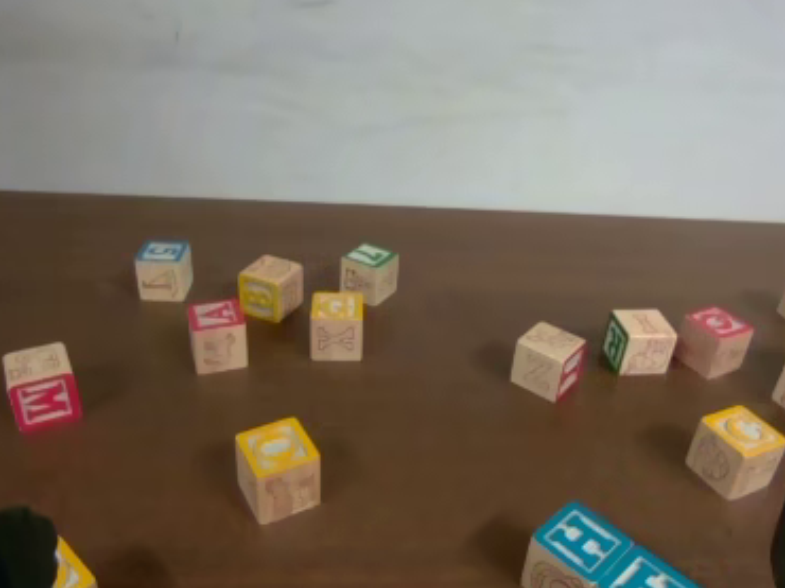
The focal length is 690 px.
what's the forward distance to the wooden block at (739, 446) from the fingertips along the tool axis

Approx. 0.195 m.

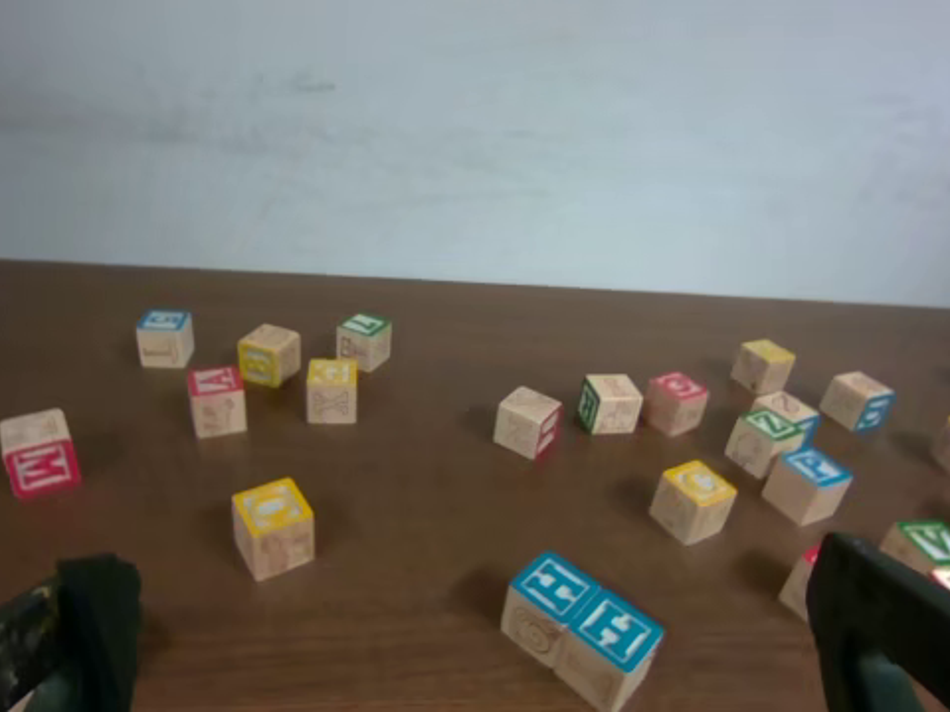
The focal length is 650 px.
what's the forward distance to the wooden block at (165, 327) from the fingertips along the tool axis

Approx. 0.340 m.

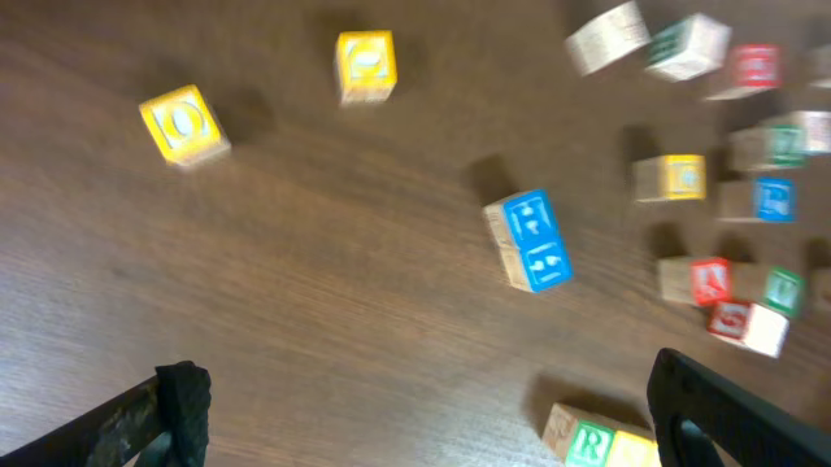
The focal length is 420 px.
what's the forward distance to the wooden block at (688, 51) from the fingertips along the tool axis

Approx. 0.248 m.

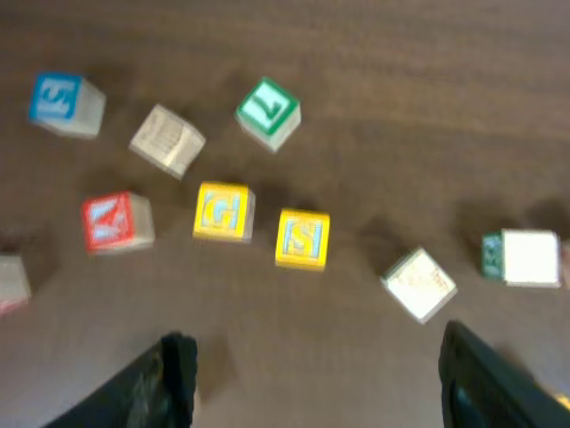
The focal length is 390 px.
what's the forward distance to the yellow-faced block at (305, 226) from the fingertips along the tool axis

Approx. 0.139 m.

